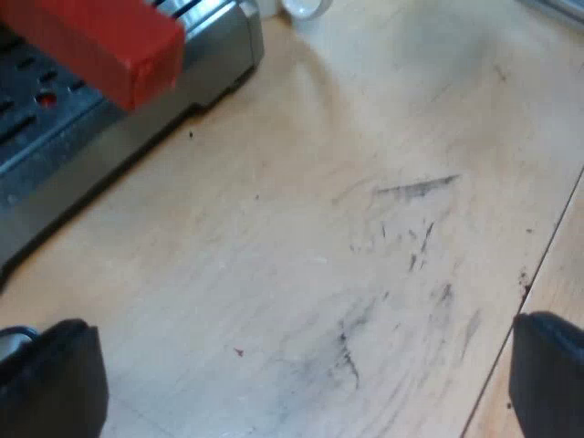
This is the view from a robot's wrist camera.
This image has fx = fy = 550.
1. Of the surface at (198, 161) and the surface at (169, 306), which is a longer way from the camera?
the surface at (198, 161)
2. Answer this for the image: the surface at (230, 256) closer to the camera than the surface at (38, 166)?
no
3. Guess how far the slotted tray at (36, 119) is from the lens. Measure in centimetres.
about 28.3 cm
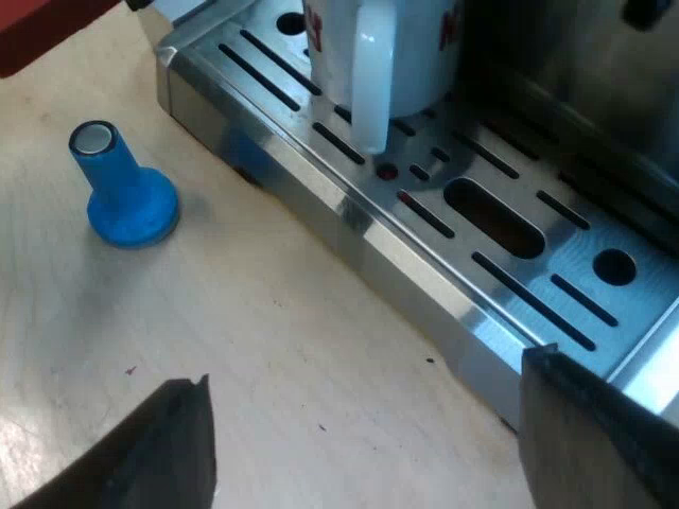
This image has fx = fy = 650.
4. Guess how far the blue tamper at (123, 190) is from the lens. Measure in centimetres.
about 34.6 cm
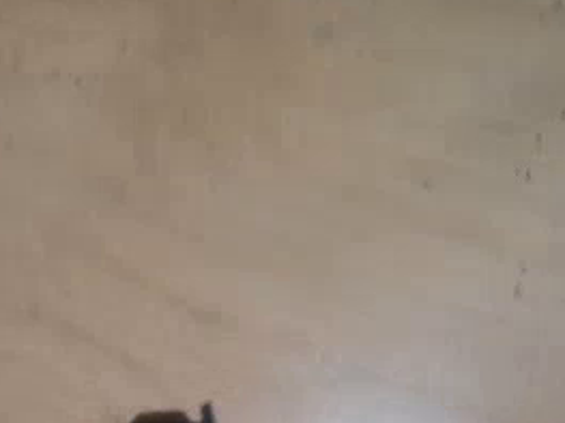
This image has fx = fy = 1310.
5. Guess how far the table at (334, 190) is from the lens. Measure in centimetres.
about 28.9 cm
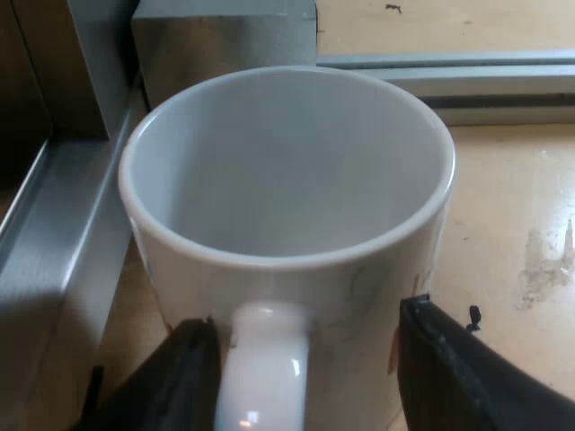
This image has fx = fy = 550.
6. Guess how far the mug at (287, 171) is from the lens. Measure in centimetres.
about 18.7 cm
